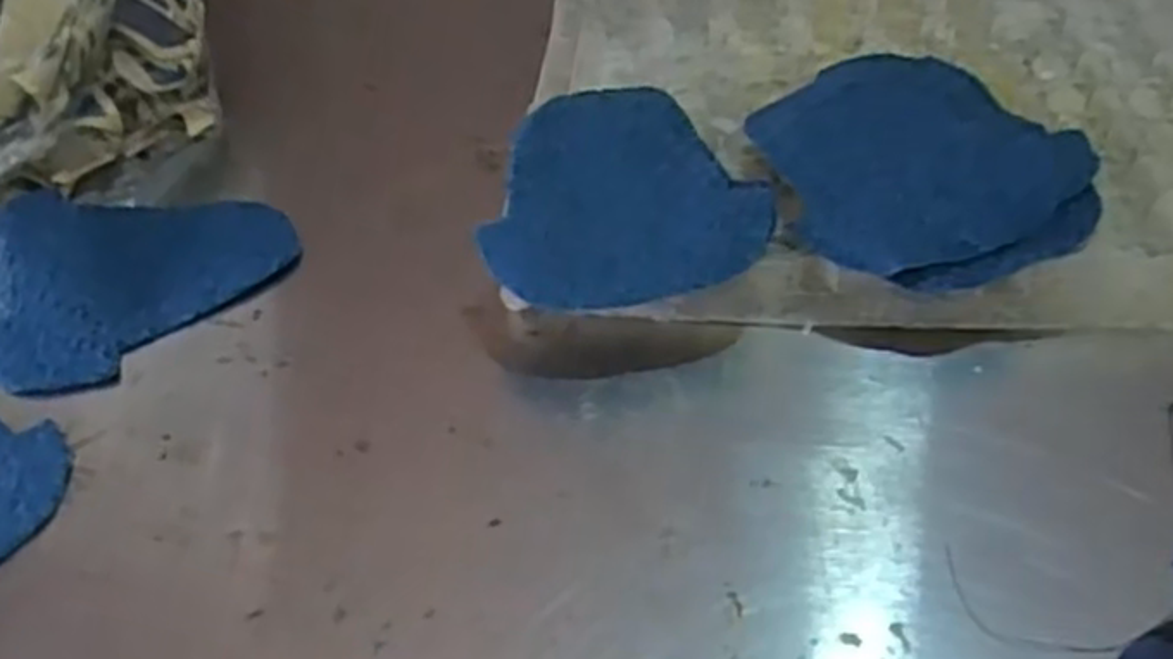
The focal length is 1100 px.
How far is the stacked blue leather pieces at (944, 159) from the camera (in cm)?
51.5
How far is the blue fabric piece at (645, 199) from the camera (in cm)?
51.3
